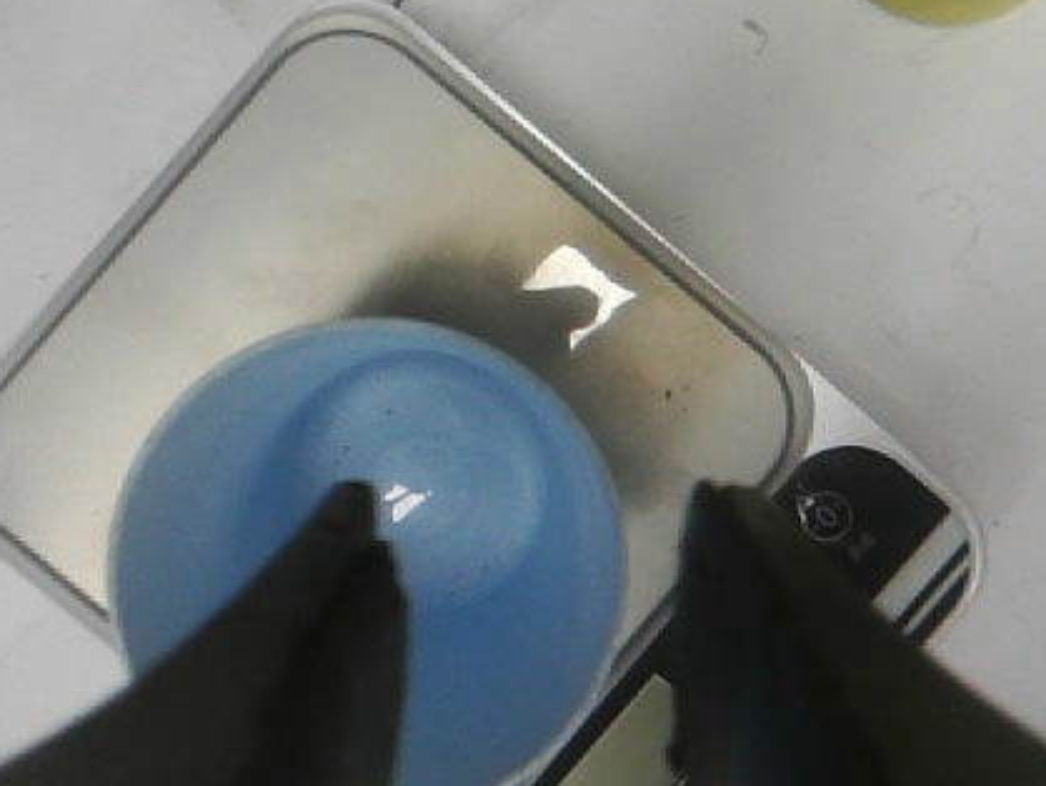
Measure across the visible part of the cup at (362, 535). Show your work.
Physical size ≈ 7.6 cm
Edge pixels: (161, 421), (602, 673)
Size in pixels = √((602 - 161)² + (673 - 421)²) = 508 px
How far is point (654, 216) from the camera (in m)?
0.295
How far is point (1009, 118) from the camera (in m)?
0.295
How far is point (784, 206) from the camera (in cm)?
29.5
